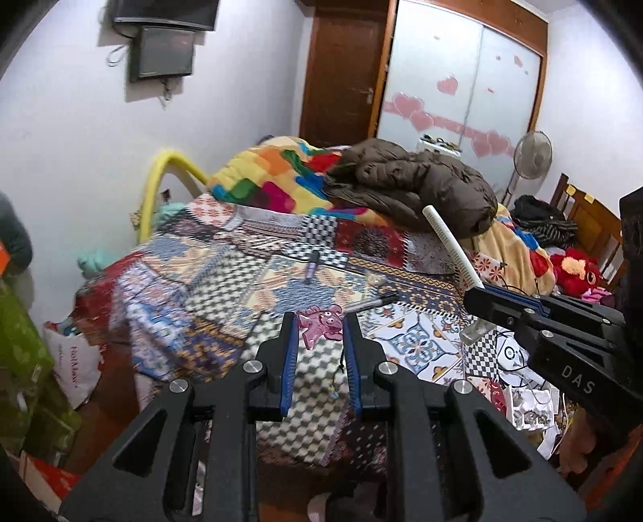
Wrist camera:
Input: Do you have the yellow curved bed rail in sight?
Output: yes
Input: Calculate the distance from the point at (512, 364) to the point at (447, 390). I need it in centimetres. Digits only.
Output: 66
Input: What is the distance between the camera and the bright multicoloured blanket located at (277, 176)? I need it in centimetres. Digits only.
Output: 83
